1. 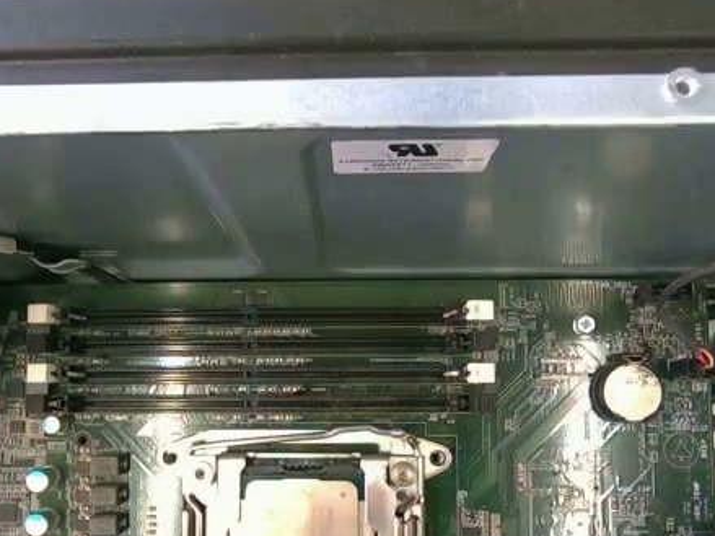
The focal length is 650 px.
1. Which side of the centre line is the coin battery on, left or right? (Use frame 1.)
right
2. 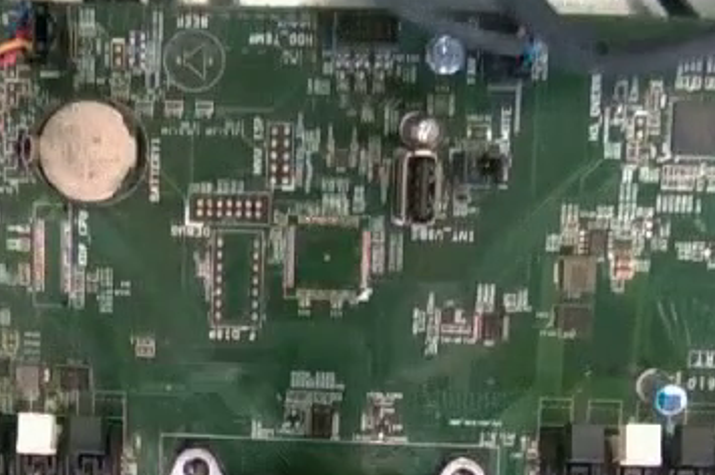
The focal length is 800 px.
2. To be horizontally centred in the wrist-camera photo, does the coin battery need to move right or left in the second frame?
right
